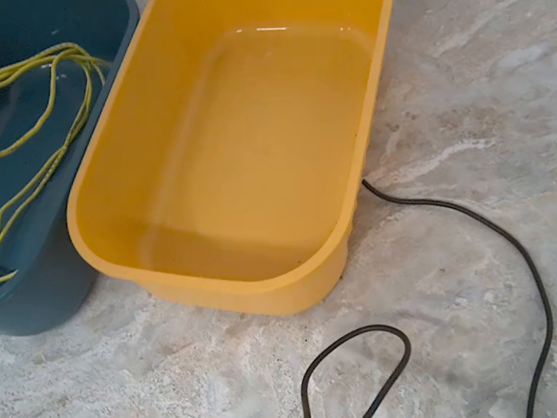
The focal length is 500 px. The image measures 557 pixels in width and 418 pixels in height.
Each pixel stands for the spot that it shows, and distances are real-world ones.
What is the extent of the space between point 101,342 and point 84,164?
10.5cm

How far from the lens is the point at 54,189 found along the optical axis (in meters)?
0.39

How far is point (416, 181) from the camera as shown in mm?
323

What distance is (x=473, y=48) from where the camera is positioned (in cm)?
36.8

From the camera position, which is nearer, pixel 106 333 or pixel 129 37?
pixel 106 333

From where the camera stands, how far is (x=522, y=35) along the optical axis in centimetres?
36.2

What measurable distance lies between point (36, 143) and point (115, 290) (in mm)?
149

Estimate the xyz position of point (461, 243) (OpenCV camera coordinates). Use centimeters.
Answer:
(11.1, 2.1, 29.4)

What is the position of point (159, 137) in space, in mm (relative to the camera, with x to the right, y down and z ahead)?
(-82, -43, 364)

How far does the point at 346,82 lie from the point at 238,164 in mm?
95

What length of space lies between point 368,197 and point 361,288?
2.37 inches

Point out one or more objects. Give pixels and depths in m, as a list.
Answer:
- yellow tub [259, 293]: 0.240 m

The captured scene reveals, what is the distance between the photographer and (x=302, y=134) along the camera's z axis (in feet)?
1.18

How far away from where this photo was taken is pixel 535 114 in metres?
0.33

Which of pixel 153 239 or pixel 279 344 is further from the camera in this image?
pixel 153 239

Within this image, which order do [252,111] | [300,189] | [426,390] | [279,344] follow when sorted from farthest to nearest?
[252,111] > [300,189] > [279,344] > [426,390]

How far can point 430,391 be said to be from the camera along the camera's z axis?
0.26 metres

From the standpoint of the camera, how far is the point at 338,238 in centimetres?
24.0
